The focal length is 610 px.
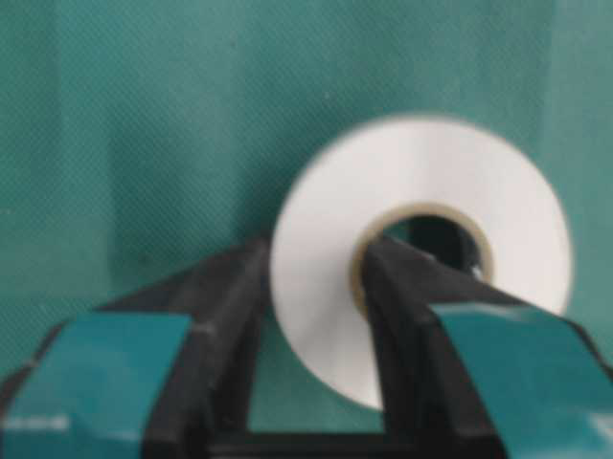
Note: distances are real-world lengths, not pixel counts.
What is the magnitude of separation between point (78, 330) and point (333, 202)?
2.57 inches

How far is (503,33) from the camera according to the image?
161 mm

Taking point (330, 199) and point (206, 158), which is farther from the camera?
point (206, 158)

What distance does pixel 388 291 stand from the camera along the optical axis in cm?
10.8

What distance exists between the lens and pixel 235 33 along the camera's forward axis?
0.16 m

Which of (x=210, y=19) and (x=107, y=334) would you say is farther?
(x=210, y=19)

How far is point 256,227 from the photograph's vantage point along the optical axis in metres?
0.17

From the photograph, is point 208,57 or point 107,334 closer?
point 107,334

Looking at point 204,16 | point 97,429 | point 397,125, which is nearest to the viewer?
point 97,429

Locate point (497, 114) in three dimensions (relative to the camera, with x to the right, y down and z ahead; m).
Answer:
(0.054, -0.030, 0.165)

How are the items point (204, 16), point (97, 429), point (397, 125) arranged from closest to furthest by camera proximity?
point (97, 429) < point (397, 125) < point (204, 16)

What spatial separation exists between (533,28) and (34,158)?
13.6 cm

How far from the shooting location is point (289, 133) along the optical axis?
0.16 m

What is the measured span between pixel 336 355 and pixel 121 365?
0.07 m

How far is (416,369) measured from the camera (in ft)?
0.29

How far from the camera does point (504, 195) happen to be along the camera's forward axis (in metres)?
0.13

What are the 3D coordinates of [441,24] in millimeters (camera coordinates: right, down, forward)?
(38, -53, 159)

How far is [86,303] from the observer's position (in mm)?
169

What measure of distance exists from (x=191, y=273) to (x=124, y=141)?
6.0cm

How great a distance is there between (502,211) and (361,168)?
0.104ft

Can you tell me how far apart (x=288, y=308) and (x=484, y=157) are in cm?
5.4

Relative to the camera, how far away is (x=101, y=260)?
16.7 cm

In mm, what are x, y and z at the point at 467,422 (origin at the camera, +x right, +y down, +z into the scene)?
(19, 22, 67)
